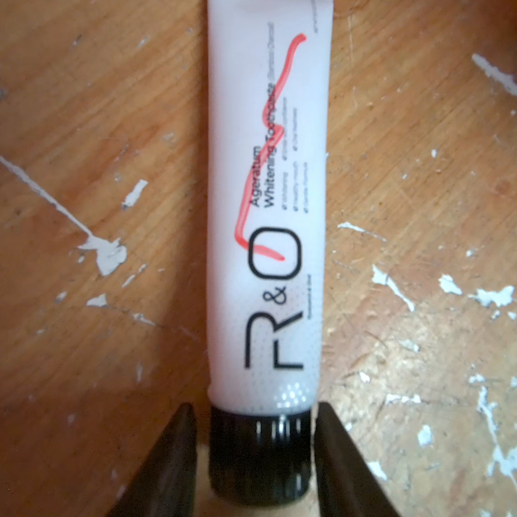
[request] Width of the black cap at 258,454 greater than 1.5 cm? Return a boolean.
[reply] true
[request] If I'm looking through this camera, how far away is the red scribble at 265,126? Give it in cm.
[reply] 9.5 cm
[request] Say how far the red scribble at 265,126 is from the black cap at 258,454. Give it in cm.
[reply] 8.4 cm
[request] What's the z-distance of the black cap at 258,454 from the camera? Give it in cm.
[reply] 7.9 cm
